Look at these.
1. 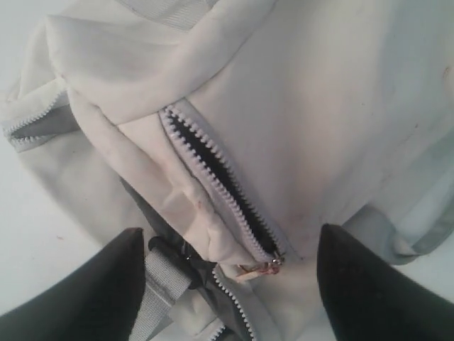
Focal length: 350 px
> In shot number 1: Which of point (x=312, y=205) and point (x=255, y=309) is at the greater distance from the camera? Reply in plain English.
Point (x=255, y=309) is further away.
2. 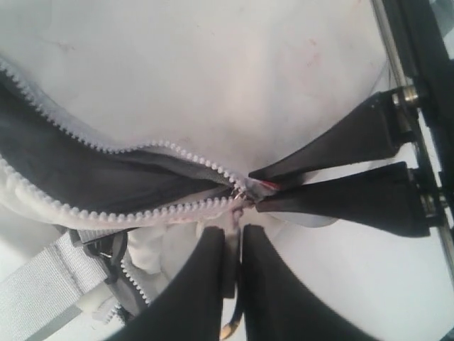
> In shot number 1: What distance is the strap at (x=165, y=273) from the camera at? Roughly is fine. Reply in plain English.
Depth: 25 cm.
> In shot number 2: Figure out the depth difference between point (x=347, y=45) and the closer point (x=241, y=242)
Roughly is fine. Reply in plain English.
That's about 23 cm.
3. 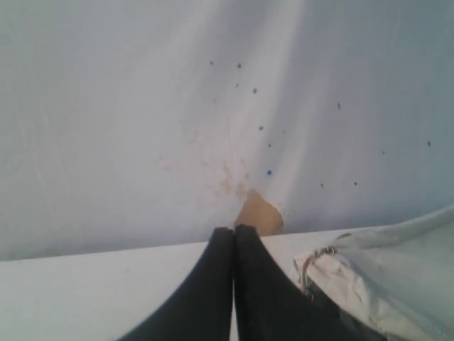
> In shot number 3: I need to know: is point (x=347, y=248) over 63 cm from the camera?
No.
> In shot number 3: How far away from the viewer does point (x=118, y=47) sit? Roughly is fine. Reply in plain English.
71 cm.
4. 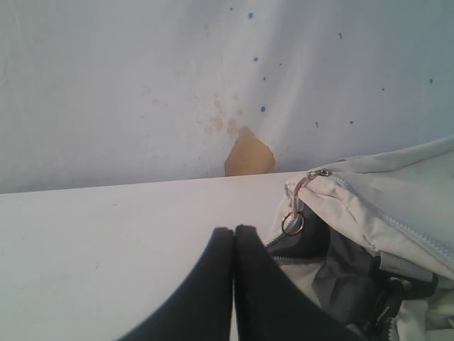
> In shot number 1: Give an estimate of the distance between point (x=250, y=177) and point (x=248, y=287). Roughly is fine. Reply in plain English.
Straight line: 12 cm.
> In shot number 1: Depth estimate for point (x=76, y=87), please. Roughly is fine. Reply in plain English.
Its depth is about 16 cm.
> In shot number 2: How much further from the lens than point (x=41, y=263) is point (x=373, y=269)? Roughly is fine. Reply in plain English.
The gap is 12 cm.
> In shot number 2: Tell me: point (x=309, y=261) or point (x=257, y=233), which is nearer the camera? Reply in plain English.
Point (x=257, y=233) is closer to the camera.
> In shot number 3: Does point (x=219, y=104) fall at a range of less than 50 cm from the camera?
No.
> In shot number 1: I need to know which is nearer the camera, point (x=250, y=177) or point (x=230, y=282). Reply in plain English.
point (x=250, y=177)
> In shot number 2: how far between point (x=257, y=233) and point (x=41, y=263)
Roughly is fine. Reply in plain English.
Close to 19 cm.
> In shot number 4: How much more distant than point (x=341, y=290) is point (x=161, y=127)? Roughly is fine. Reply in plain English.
43 cm behind.
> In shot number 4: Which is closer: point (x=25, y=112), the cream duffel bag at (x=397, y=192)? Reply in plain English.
The cream duffel bag at (x=397, y=192) is nearer the lens.
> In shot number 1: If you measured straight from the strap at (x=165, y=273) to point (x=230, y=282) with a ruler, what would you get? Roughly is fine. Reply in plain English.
Estimated: 5 cm.
